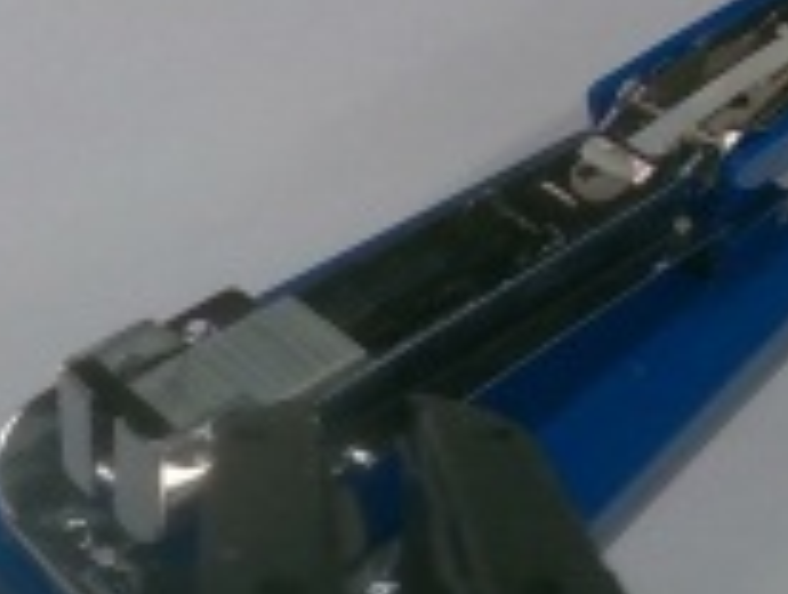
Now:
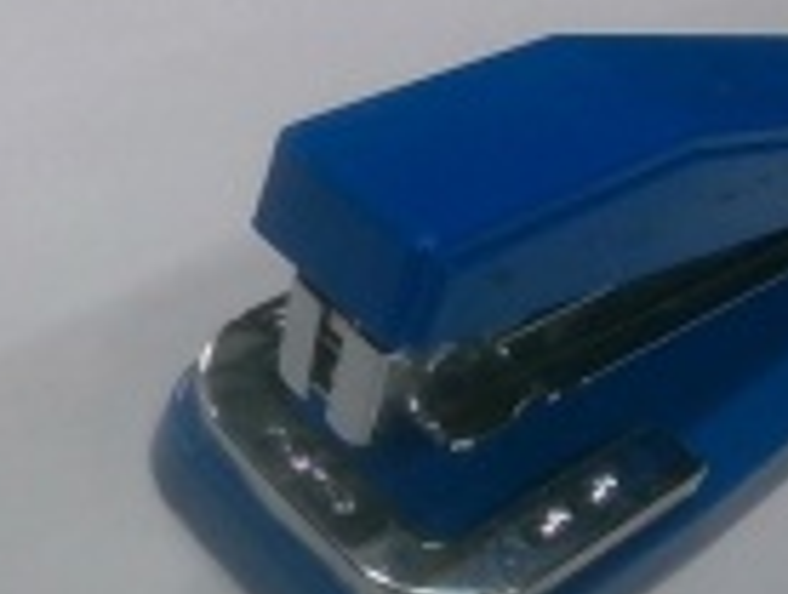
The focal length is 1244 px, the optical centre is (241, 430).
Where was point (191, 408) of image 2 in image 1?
out of view
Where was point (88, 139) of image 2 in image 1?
out of view
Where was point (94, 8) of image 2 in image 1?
out of view
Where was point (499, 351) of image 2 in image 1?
[307, 414]
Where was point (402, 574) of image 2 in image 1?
out of view
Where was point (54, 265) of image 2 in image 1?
out of view
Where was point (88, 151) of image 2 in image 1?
out of view
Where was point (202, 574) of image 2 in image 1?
out of view
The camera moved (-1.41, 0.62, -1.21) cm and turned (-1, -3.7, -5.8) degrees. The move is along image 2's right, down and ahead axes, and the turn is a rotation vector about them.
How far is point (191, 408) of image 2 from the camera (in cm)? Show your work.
Match in image 1: out of view, so can't triangulate
Depth by eye ≈ 15.7 cm
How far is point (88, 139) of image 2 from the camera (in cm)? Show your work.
Match in image 1: out of view, so can't triangulate
Depth by eye ≈ 21.1 cm
